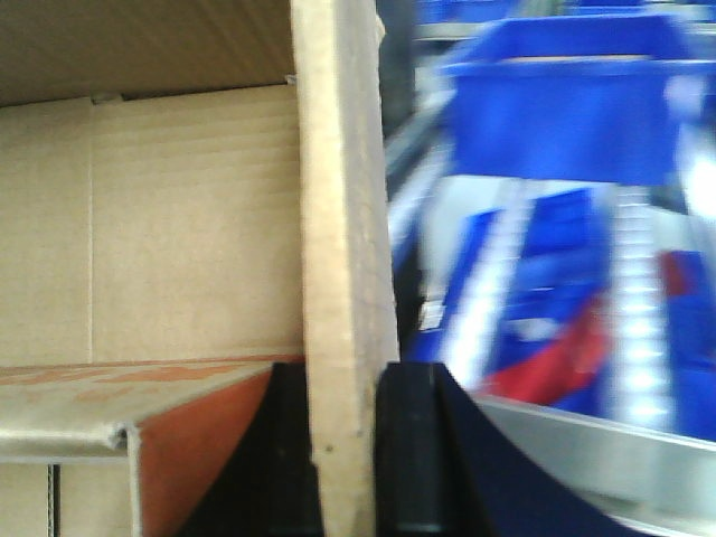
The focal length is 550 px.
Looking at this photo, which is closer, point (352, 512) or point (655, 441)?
point (352, 512)

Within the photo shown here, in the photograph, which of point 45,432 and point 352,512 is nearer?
point 352,512

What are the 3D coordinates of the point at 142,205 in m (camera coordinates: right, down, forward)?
(-0.110, -0.022, 0.283)

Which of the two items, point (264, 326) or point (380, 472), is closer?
point (380, 472)

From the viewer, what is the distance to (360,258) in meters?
0.096

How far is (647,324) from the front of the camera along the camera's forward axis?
52.1 centimetres

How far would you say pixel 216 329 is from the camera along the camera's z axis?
27.5 cm

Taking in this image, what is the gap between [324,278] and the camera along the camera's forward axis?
8.6 cm

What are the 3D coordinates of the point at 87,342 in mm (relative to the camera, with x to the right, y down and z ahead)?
(-137, 48, 282)

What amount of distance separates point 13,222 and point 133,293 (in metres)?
0.086

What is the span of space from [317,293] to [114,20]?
0.200m

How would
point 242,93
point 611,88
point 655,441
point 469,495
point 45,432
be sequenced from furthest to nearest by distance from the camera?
1. point 611,88
2. point 655,441
3. point 242,93
4. point 45,432
5. point 469,495

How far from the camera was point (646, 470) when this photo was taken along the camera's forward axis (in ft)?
1.176

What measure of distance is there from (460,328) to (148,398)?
1.467ft

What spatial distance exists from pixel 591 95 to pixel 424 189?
0.244 meters

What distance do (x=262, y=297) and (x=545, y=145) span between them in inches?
23.76

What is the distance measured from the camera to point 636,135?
2.370 feet

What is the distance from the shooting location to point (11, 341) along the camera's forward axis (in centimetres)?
29.7

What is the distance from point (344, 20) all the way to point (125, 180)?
22.3cm

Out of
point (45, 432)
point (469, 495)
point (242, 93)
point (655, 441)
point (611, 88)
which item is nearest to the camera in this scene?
point (469, 495)

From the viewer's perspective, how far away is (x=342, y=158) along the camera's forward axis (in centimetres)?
9.0

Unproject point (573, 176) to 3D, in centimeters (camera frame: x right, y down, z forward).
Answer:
(30.5, -10.4, 79.1)

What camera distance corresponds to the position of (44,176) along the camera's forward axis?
12.00 inches
